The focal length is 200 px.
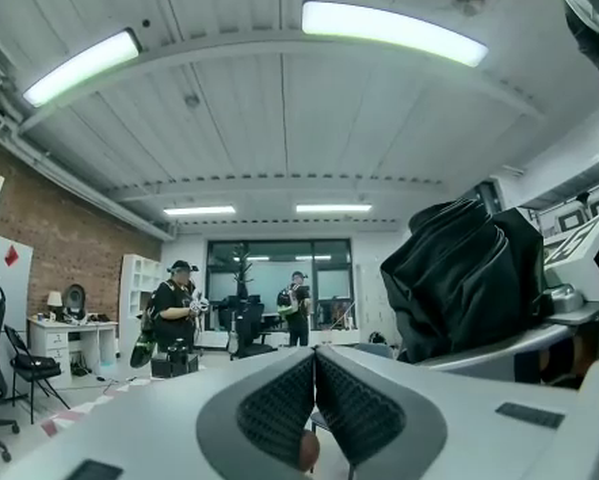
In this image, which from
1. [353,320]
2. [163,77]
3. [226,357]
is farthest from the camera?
[353,320]

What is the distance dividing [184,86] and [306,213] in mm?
3261

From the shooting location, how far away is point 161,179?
115.62 inches

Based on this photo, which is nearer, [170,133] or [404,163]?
[170,133]

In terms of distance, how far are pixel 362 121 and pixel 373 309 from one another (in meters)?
3.535

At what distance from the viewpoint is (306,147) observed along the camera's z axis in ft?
8.004

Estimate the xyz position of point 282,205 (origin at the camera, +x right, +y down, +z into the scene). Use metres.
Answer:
(-0.339, -0.685, 4.021)

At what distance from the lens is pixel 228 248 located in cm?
500.9

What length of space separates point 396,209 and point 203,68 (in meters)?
4.121

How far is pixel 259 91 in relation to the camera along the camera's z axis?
5.486 ft

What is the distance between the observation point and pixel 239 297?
2.061 meters

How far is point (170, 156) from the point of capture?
8.055 ft

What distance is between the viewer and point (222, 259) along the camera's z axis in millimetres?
4925

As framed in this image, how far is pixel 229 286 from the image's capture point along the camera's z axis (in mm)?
4824

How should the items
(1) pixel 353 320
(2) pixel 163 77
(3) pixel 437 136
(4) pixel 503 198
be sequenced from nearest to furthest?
(2) pixel 163 77, (3) pixel 437 136, (1) pixel 353 320, (4) pixel 503 198

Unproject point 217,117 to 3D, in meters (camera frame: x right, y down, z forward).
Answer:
(-0.886, -1.301, 1.936)

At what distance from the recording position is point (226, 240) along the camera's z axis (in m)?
5.017

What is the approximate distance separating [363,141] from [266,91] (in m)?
1.275

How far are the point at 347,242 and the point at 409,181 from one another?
2.322 metres

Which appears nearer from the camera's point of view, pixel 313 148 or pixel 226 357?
pixel 313 148

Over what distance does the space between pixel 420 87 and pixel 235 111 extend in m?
1.847

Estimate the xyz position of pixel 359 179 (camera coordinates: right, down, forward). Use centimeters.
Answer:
(94.0, -95.7, 306.1)

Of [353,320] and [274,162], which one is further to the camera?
[353,320]
